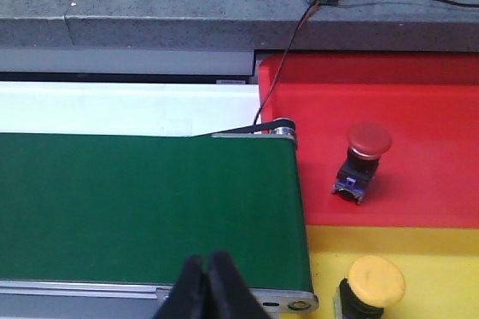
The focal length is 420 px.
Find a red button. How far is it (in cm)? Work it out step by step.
Pixel: (370, 139)
Edges: (348, 139), (391, 139)
Size in pixels = 391 - 348 = 43 px
Real size ≈ 3.6 cm
Distance = focal length · real size / size in pixels = 420 · 3.6 / 43 = 35.2 cm
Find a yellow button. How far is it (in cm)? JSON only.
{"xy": [375, 280], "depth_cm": 29.0}
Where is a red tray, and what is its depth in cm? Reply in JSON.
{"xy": [423, 96], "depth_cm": 52.1}
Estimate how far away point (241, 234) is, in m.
0.324
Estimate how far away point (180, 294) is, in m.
0.089
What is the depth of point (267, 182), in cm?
35.5
